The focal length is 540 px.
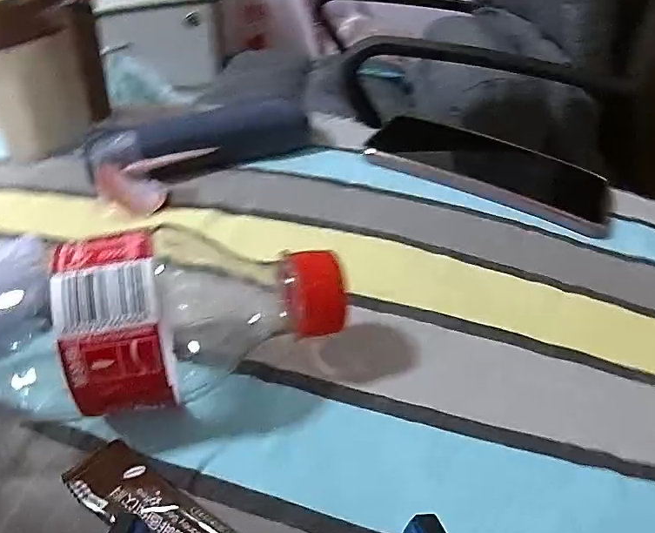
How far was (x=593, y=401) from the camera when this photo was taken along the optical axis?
0.182 meters

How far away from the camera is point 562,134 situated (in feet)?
1.570

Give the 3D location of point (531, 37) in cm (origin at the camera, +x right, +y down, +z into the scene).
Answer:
(21.5, -25.1, 50.2)

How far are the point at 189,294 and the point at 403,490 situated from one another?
0.284 feet

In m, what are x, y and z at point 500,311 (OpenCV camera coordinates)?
(0.074, 0.017, 0.222)

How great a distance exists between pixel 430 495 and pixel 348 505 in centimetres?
2.6

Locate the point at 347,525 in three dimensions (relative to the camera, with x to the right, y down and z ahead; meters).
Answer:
(0.007, 0.073, 0.139)

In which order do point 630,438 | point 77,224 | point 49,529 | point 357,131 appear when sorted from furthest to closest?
point 357,131 → point 77,224 → point 630,438 → point 49,529

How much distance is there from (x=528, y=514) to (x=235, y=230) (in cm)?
18.7

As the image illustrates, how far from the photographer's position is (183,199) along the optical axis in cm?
29.5

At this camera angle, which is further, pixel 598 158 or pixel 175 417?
pixel 598 158

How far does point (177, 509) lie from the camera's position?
0.134 m

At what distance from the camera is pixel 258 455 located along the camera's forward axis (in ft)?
0.521

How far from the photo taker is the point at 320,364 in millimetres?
192

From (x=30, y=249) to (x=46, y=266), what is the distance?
7.0 centimetres

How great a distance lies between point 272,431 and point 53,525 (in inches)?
3.03

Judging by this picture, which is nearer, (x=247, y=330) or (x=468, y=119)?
(x=247, y=330)

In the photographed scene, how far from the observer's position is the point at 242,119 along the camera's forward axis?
0.331 m

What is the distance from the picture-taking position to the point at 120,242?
0.152 metres

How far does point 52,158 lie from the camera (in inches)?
14.01

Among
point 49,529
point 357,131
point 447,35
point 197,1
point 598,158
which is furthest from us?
point 197,1

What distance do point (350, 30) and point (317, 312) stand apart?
98.2 centimetres

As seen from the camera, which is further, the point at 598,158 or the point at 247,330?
the point at 598,158
